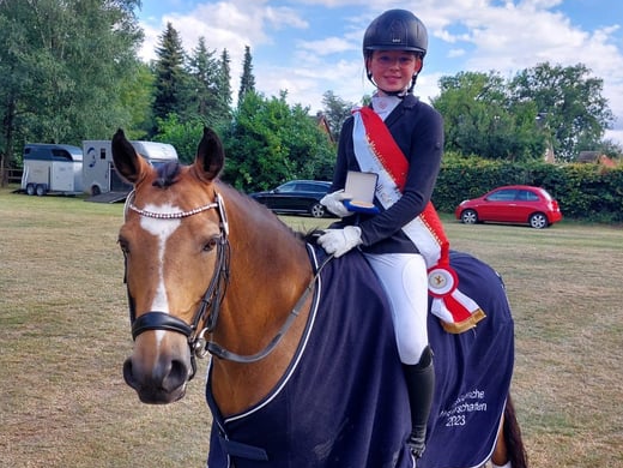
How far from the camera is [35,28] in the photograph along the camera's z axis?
1205 inches

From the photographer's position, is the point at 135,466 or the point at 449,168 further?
the point at 449,168

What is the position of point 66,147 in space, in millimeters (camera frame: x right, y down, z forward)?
(-14459, -5121, 30887)

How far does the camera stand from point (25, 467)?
355cm

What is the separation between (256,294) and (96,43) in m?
33.4

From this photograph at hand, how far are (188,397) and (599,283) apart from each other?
8683mm

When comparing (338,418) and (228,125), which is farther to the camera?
(228,125)

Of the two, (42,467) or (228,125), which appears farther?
(228,125)

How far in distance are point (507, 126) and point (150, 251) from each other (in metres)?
36.6

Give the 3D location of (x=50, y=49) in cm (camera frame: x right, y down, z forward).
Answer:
(-1536, -1082, 3101)

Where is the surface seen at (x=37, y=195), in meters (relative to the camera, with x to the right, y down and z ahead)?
(-16.35, -2.33, 31.01)

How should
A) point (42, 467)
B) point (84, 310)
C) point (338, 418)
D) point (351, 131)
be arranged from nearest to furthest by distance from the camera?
point (338, 418)
point (351, 131)
point (42, 467)
point (84, 310)

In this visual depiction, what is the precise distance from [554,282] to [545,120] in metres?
59.1

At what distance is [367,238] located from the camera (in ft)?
7.64

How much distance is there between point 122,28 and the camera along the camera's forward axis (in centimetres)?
3325

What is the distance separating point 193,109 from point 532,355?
46.9 meters

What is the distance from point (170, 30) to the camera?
163 feet

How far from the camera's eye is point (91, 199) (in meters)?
28.9

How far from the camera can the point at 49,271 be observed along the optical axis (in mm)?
9544

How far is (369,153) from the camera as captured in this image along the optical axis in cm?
254

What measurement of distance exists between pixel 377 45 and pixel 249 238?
1177mm

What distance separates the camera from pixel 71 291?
832cm

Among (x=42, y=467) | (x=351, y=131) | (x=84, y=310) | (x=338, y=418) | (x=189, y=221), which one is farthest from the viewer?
(x=84, y=310)
